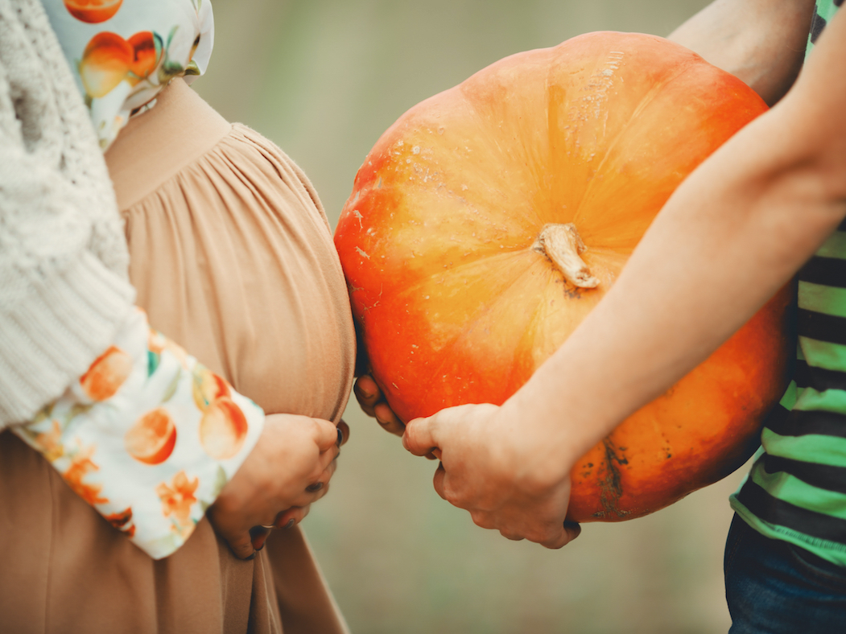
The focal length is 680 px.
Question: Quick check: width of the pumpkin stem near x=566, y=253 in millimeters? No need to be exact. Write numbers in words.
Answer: Twenty-eight millimetres

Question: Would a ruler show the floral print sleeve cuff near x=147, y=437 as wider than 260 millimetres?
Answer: No

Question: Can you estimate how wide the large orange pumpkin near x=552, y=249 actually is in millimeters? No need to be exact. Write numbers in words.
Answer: Three hundred fifty-eight millimetres

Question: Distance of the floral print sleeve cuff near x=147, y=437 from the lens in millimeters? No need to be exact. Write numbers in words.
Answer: Four hundred nineteen millimetres

